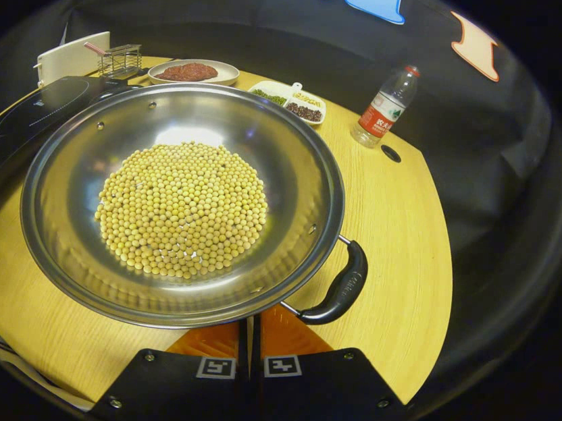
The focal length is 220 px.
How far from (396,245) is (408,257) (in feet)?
0.09

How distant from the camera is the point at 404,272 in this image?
243mm

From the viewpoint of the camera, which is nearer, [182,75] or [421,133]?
[182,75]

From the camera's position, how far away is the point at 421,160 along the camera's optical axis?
1.556 feet

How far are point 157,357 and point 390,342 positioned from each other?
237 mm

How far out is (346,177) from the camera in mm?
317

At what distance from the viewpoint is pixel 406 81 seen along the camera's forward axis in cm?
26.8

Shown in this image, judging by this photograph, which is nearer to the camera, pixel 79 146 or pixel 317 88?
pixel 79 146

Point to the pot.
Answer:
(182, 200)

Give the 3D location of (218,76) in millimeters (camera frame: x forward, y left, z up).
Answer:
(410, 134, 363)

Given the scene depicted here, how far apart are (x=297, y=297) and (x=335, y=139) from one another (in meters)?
0.32

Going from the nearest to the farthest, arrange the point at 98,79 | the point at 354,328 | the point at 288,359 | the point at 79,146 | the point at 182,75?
1. the point at 288,359
2. the point at 79,146
3. the point at 354,328
4. the point at 98,79
5. the point at 182,75

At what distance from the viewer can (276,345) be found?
0.270ft

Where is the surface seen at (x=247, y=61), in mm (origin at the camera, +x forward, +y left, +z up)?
(446, 69, 448)

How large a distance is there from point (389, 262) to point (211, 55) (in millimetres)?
676

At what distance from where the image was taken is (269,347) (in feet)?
0.26

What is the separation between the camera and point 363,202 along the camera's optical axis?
0.966ft

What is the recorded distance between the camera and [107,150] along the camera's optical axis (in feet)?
0.51
